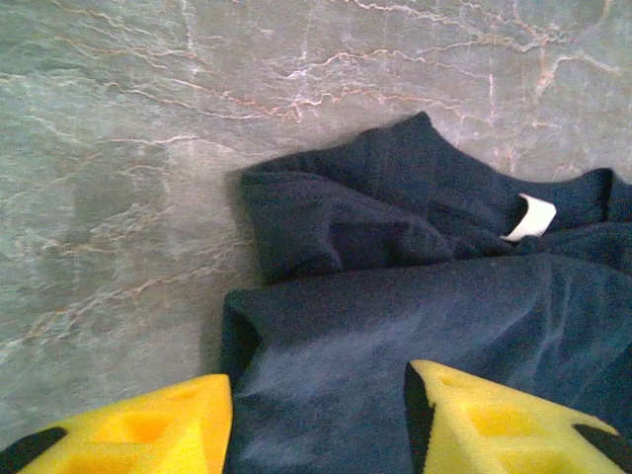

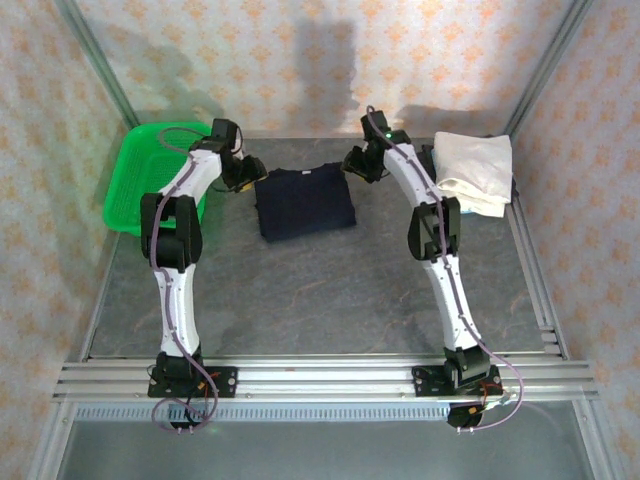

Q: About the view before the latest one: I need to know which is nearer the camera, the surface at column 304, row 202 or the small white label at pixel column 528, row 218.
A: the surface at column 304, row 202
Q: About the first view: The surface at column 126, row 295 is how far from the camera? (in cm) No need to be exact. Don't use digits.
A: thirteen centimetres
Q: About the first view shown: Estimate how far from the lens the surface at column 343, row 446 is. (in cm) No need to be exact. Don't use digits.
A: fourteen centimetres
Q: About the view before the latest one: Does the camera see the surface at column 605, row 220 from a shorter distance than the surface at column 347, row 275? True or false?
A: false
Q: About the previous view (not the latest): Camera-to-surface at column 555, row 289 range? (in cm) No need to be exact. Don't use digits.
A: seventeen centimetres
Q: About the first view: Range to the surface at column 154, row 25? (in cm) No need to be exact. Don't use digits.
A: twelve centimetres
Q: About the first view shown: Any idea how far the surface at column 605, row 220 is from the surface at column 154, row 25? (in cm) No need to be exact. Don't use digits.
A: twenty-five centimetres
